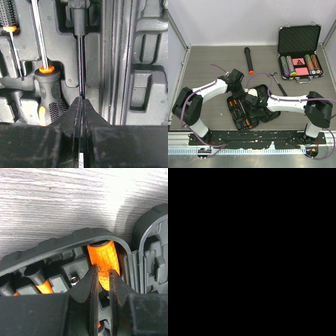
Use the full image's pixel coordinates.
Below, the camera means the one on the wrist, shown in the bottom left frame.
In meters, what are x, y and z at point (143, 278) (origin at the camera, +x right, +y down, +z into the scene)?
(0.070, 0.032, 0.169)

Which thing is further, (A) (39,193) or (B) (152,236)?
(B) (152,236)

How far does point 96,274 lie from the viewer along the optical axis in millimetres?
121

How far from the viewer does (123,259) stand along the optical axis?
148 mm

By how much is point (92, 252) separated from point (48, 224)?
47mm

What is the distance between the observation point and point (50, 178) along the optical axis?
0.402ft

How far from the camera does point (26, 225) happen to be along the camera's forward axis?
141mm

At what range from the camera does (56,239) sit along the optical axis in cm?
14.0

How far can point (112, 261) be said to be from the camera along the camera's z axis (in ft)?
0.46

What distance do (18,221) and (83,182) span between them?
0.209 ft

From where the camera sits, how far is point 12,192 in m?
0.12

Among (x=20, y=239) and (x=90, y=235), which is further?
(x=20, y=239)

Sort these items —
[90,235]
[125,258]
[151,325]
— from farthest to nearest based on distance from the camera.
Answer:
[125,258] > [90,235] > [151,325]

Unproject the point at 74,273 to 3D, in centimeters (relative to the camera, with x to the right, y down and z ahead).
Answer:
(-0.9, 2.1, 15.2)

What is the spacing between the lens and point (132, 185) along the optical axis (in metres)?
0.14

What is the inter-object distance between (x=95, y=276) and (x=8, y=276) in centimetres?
7.6

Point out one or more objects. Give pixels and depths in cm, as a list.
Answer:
- orange handle [103,255]: 13.3 cm
- desk [47,203]: 13.3 cm
- tool kit [64,236]: 13.8 cm

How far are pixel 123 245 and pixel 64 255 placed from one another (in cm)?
5.6
